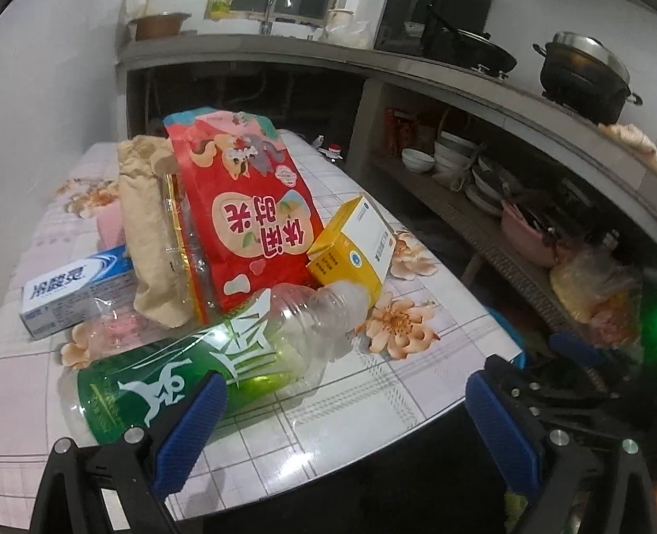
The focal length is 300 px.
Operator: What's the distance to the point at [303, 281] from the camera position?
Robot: Approximately 260 mm.
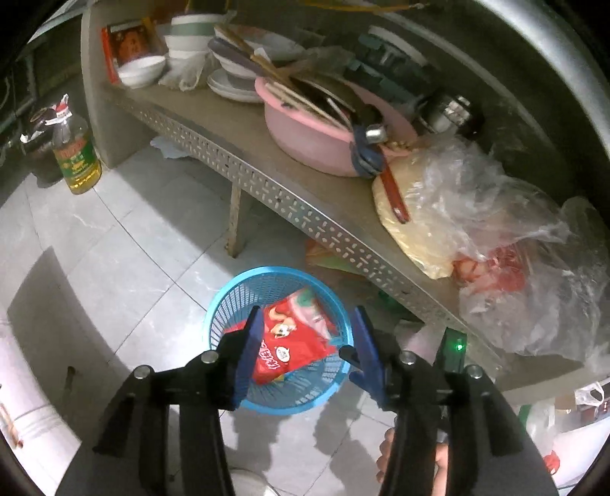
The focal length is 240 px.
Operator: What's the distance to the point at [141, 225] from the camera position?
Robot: Approximately 570 mm.
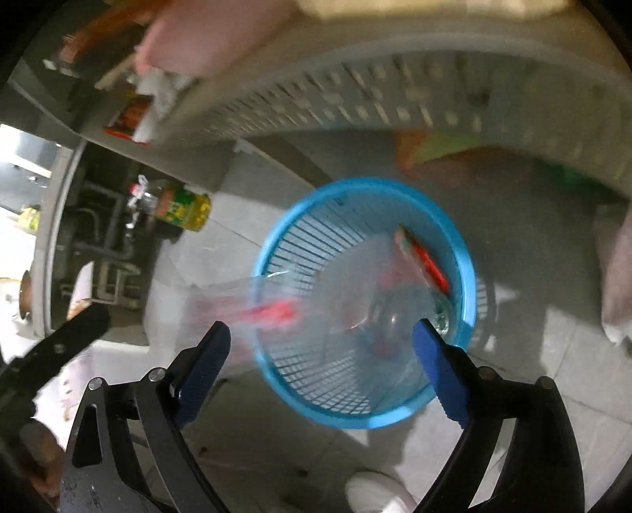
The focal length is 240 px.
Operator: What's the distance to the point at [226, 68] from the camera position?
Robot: Approximately 194 mm.
